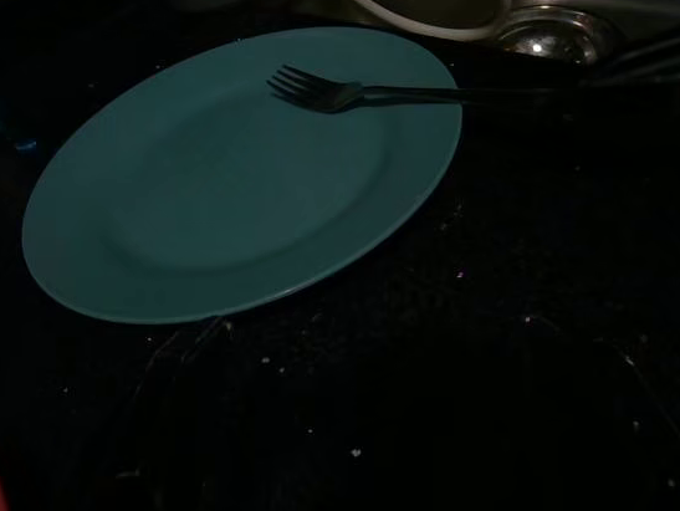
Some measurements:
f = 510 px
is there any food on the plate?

no, none that i can see

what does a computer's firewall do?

blocks unwanted network traffic

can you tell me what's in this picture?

it's a dim shot of a blue-green plate with a fork resting on it, on a dark surface with light specks, with a white-rimmed dish and something shiny and metallic at the top.

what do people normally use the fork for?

it's used for picking up food and eating it.

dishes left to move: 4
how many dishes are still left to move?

4 dishes

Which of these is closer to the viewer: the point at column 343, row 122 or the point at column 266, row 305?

The point at column 266, row 305

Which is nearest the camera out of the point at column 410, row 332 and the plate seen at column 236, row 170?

The point at column 410, row 332

